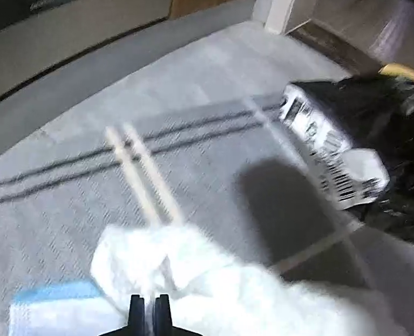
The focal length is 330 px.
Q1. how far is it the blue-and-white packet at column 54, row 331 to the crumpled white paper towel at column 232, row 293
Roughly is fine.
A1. Approximately 8 cm.

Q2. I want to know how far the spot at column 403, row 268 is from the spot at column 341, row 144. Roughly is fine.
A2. About 16 cm.

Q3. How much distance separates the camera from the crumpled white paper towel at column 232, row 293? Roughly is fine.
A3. The camera is 14 cm from the crumpled white paper towel at column 232, row 293.

